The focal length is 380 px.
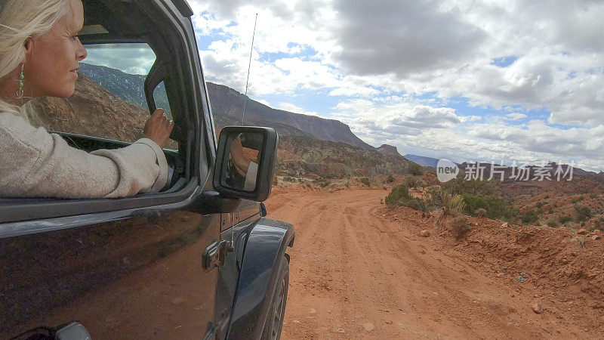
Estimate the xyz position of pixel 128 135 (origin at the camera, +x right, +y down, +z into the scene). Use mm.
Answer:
(-738, -146, 1624)

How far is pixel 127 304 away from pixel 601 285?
6458mm

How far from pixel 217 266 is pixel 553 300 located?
18.3 feet

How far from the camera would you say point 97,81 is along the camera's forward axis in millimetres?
1559

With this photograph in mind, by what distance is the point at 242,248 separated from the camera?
205 centimetres

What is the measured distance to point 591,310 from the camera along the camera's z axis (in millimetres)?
5047

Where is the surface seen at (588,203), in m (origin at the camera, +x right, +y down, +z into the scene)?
(15.46, 1.81, 20.58)

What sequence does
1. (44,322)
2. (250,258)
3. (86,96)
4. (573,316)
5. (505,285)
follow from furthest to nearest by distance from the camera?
(505,285)
(573,316)
(250,258)
(86,96)
(44,322)

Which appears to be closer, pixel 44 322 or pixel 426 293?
pixel 44 322

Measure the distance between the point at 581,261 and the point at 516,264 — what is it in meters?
0.95

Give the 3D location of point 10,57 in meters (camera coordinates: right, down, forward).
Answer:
(-0.64, -0.25, 0.84)

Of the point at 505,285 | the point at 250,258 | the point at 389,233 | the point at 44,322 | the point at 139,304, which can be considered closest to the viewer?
the point at 44,322

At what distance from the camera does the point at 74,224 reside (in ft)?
2.86

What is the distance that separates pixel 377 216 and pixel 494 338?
287 inches

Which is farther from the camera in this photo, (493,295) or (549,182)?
(549,182)

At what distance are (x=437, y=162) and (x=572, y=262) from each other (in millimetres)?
22474

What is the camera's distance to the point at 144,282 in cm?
110

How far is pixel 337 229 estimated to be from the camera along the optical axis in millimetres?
8344

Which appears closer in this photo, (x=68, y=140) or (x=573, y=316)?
(x=68, y=140)

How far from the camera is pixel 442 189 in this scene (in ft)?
45.0

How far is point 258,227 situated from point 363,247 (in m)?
4.92

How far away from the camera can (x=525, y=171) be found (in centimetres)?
5722

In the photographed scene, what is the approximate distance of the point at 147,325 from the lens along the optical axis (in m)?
1.12
